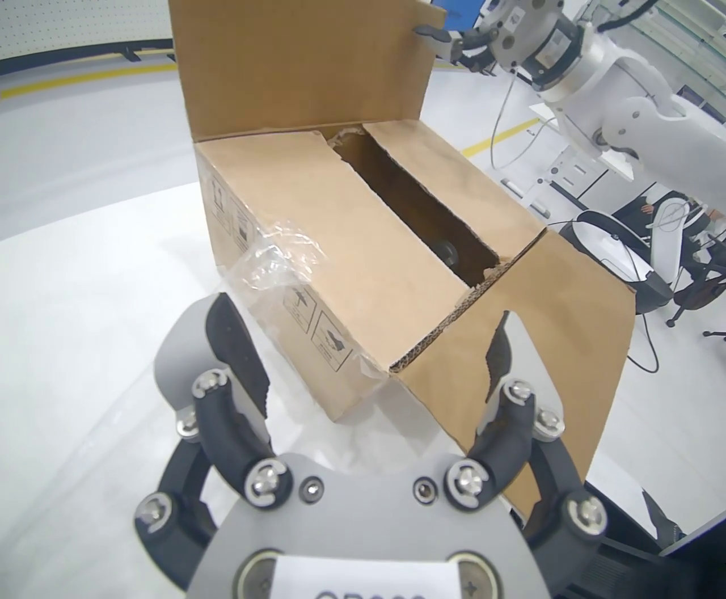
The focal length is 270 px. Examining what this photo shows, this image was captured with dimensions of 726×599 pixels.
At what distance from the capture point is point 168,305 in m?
0.29

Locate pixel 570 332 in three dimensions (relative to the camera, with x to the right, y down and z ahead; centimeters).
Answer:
(16.5, 2.7, 21.8)

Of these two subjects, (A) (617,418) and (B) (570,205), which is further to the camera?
(B) (570,205)

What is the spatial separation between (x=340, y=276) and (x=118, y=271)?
0.29m

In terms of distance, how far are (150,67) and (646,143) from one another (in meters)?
2.42

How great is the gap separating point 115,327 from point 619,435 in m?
1.90

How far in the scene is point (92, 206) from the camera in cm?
95.0

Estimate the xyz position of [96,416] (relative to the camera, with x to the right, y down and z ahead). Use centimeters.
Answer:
(-24.2, 10.4, 22.3)

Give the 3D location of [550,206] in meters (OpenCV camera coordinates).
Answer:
(1.607, -0.831, 2.356)

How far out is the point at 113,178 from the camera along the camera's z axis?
1041 mm

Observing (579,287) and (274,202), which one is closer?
(274,202)

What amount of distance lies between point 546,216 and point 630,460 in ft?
5.89

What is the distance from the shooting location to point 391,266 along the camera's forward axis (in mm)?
199

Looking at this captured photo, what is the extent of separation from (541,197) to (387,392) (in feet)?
9.21

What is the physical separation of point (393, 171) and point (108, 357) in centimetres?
40.9

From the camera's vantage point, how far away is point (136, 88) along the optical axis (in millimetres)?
1385

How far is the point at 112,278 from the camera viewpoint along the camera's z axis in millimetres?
286

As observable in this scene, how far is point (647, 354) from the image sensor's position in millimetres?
1626

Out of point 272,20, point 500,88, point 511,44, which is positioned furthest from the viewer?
point 500,88

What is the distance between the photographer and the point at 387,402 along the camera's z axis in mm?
316

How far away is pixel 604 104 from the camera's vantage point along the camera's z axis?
26.0 cm

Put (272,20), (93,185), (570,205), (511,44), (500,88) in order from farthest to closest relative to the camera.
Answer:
(500,88) > (570,205) > (93,185) > (511,44) > (272,20)

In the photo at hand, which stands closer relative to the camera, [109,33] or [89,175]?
[89,175]
